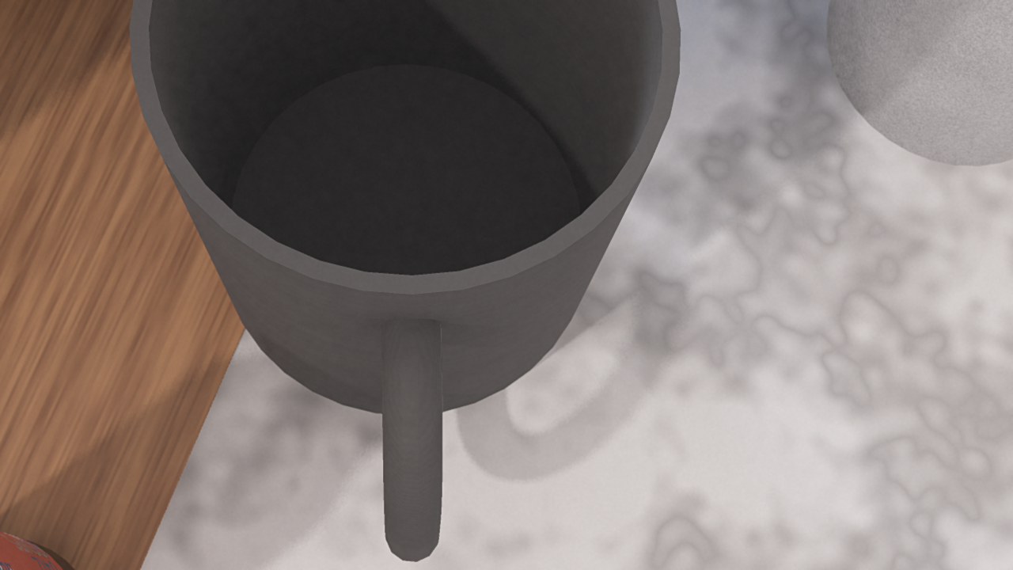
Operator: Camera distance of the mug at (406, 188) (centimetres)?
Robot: 32.4 cm.
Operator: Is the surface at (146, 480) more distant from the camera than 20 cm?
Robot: Yes.
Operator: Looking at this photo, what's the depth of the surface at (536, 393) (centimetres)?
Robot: 31.8 cm.
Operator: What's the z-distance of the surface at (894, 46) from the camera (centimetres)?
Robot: 31.2 cm.
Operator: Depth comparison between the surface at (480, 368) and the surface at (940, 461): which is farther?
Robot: The surface at (940, 461).
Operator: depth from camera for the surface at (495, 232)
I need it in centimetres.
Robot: 32.3 cm.
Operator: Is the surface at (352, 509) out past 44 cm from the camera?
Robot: No.
